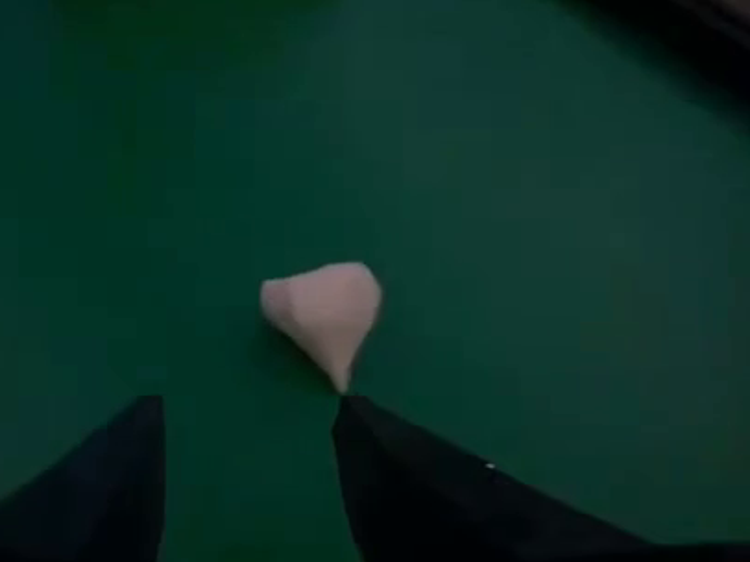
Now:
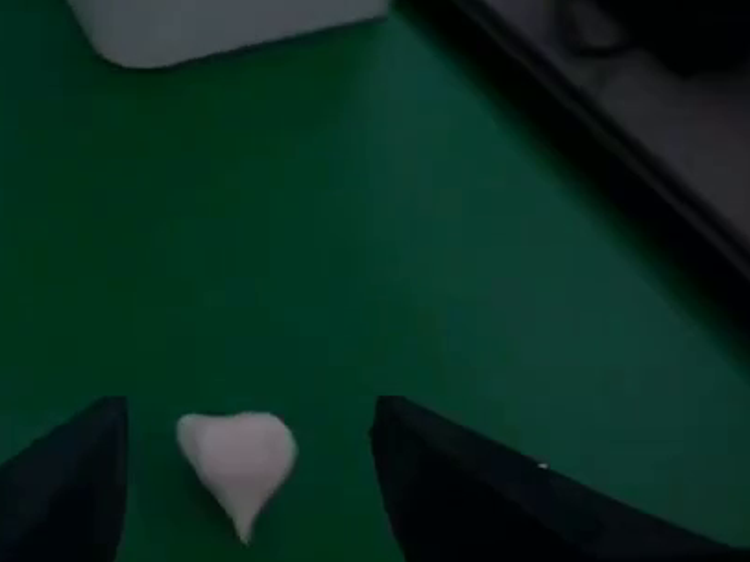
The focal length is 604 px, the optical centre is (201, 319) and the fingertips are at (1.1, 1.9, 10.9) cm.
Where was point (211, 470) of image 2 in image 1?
[302, 324]
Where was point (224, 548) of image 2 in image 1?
[324, 399]
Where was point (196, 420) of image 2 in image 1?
[279, 282]
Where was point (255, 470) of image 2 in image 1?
[345, 319]
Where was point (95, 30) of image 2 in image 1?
out of view
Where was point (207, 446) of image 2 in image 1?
[297, 301]
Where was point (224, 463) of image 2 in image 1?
[314, 316]
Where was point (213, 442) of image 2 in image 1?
[301, 298]
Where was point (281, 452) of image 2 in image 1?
[368, 298]
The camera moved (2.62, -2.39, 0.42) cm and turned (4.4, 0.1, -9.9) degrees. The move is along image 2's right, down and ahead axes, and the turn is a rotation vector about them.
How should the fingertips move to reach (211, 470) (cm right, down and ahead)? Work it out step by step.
Match in image 1: (302, 324)
Lens distortion: small
With the camera's turn undone = (302, 324) rotated by (-4.4, -0.1, 9.9) degrees = (295, 388)
Parallax in x = 295 - 211 = 84 px
Pixels from centre = 295 - 201 = 94 px
Depth = (focal length · move right - pixels from centre · move ahead) / parallax = (604 · 2.62 - 94 · 0.42) / 84 = (1582.48 - 39.48) / 84 = 1543 / 84 = 18.4 cm
Right of the camera = (x - centre x) · depth / focal length = (211 - 201) · 18.4 / 604 = 0.3 cm
Down from the camera = (y - centre y) · depth / focal length = (470 - 319) · 18.4 / 604 = 4.6 cm
Offset = (right, down, depth) - fingertips = (0.3, 4.6, 18.4) - (1.1, 1.9, 10.9) = (-0.8, 2.7, 7.5) cm
Would closing now pinch that exact spot? no
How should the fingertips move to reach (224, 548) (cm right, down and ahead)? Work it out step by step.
Match in image 1: (324, 399)
Lens distortion: small
With the camera's turn undone = (324, 399) rotated by (-4.4, -0.1, 9.9) degrees = (305, 467)
Parallax in x = 305 - 224 = 81 px
Pixels from centre = 305 - 201 = 104 px
Depth = (focal length · move right - pixels from centre · move ahead) / parallax = (604 · 2.62 - 104 · 0.42) / 81 = (1582.48 - 43.68) / 81 = 1538.8 / 81 = 19.0 cm
Right of the camera = (x - centre x) · depth / focal length = (224 - 201) · 19.0 / 604 = 0.7 cm
Down from the camera = (y - centre y) · depth / focal length = (548 - 319) · 19.0 / 604 = 7.2 cm
Offset = (right, down, depth) - fingertips = (0.7, 7.2, 19.0) - (1.1, 1.9, 10.9) = (-0.4, 5.3, 8.1) cm
Would closing now pinch that exact spot? no
